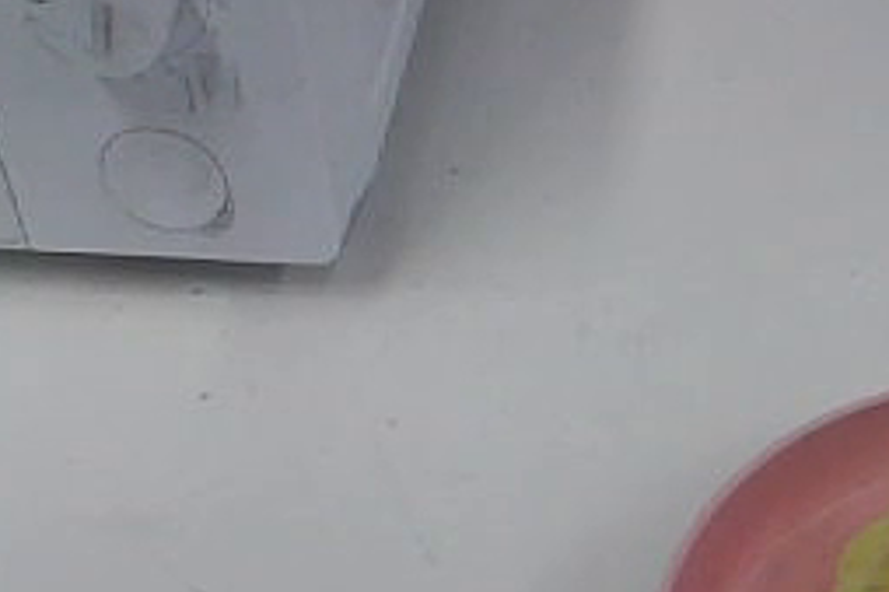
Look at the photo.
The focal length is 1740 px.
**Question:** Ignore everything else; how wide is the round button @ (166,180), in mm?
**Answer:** Approximately 36 millimetres

